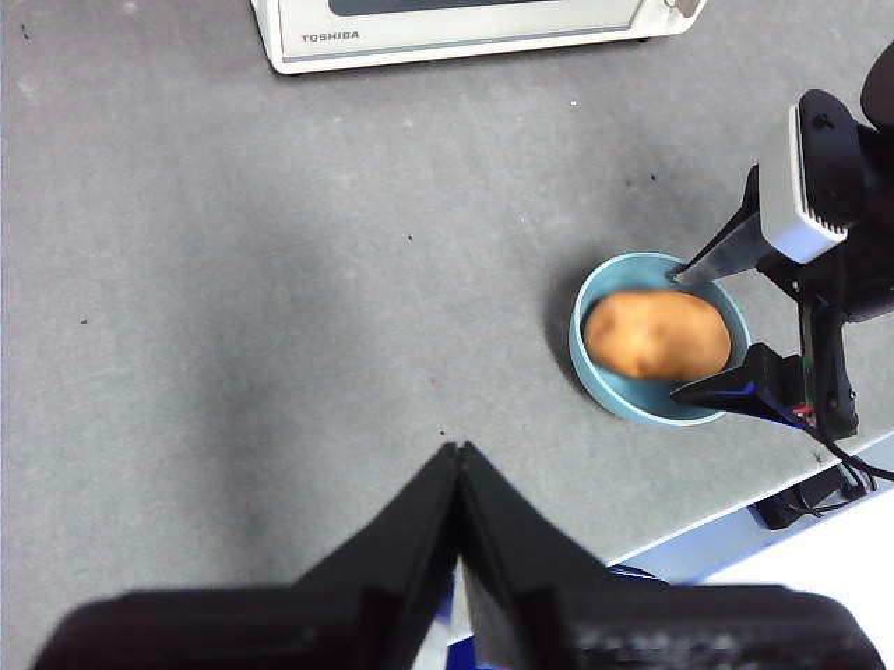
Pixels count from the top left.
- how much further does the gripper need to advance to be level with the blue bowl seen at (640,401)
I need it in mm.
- 280 millimetres
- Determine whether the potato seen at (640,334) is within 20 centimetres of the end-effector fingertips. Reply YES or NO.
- NO
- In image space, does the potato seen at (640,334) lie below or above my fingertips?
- above
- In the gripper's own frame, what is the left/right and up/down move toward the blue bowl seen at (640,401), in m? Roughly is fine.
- right: 0.12 metres / down: 0.12 metres
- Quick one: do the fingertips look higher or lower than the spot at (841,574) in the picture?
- higher
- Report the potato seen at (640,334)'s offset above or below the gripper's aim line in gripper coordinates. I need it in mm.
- down: 69 millimetres
